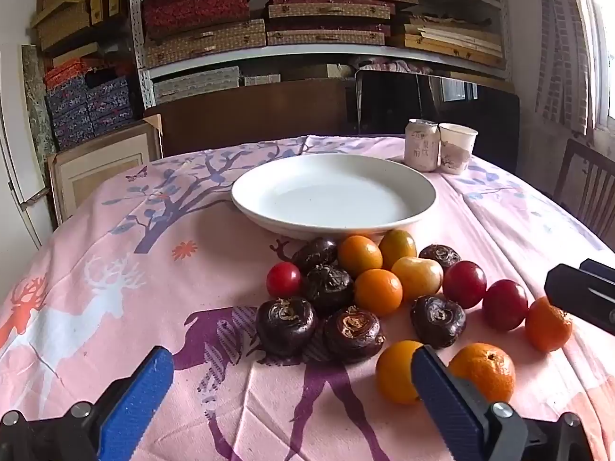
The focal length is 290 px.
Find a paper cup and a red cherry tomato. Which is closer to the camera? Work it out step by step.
Paper cup: at (456, 139), depth ≈ 40.6 cm
Red cherry tomato: at (283, 278), depth ≈ 22.6 cm
Comparison: 22.6 < 40.6
Answer: red cherry tomato
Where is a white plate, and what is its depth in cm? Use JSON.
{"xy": [312, 195], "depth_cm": 38.4}
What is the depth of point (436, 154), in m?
0.449
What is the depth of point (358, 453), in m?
0.132
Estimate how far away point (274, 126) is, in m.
1.151
